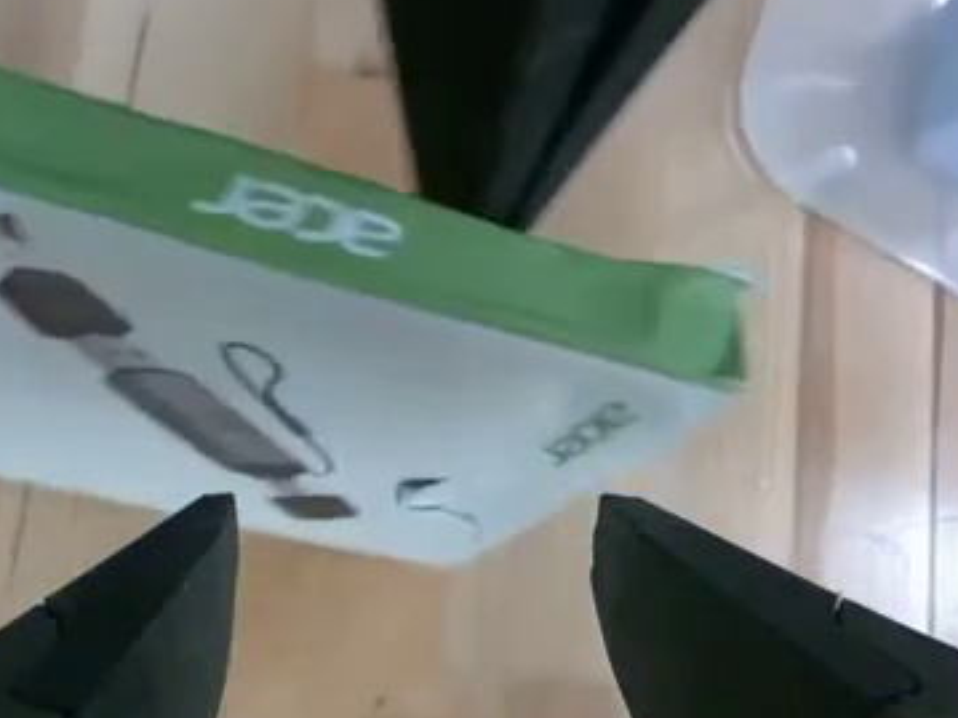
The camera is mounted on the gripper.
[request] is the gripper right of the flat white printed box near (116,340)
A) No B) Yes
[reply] B
